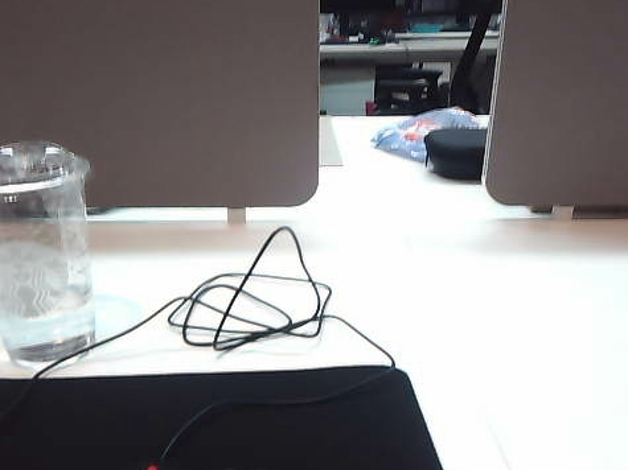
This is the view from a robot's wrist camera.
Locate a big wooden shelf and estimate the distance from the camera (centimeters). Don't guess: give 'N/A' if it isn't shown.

N/A

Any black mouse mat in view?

Yes.

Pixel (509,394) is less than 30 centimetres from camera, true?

No.

